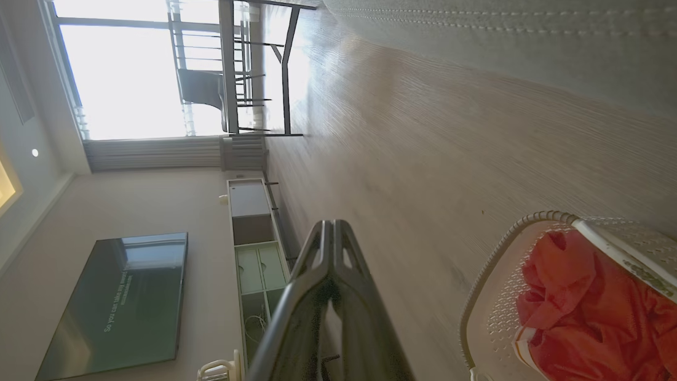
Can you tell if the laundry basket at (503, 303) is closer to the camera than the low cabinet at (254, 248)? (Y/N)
Y.
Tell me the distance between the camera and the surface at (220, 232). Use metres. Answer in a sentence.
In this image, the depth of the surface at (220, 232) is roughly 2.85m.
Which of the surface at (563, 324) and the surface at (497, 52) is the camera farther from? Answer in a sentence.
From the camera's viewpoint, the farther of the surface at (563, 324) and the surface at (497, 52) is the surface at (563, 324).
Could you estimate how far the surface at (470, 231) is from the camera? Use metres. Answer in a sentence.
The surface at (470, 231) sits 0.65m from the camera.
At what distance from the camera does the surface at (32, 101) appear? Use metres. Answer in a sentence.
The photo places the surface at (32, 101) at a depth of 2.81m.
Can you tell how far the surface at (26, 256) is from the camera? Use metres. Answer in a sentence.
Looking through the camera, the surface at (26, 256) is about 2.38m away.
